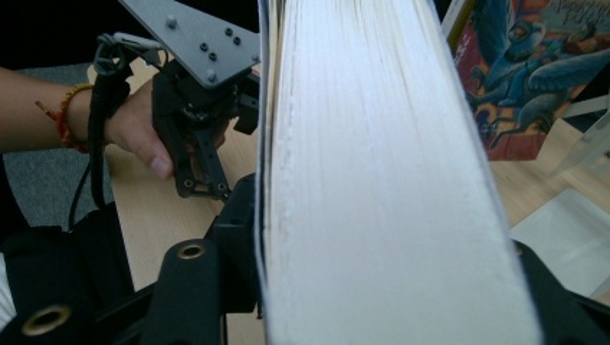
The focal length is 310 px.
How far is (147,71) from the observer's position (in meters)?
0.441

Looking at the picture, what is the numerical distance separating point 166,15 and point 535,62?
34.3 cm

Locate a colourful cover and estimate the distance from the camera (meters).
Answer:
[533, 71], 0.320 meters

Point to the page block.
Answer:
(373, 157)

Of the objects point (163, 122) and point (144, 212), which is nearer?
point (163, 122)

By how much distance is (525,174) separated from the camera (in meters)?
0.387

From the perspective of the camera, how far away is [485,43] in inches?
11.23

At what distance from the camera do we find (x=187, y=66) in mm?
173

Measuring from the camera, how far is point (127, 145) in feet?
0.824

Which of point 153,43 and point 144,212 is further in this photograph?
point 144,212

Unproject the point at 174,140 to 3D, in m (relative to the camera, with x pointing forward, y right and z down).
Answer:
(0.222, -0.092, -0.024)

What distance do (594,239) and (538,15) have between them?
24.2 centimetres

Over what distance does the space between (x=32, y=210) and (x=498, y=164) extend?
1.237 meters

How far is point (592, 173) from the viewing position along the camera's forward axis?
1.310 ft

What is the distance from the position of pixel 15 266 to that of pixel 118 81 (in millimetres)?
227

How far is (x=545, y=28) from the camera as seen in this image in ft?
0.947

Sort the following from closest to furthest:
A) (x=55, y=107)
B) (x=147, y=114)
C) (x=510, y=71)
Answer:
(x=147, y=114) < (x=55, y=107) < (x=510, y=71)

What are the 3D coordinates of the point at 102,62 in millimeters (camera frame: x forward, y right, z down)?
(233, -151, -84)

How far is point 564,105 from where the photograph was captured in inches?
14.15
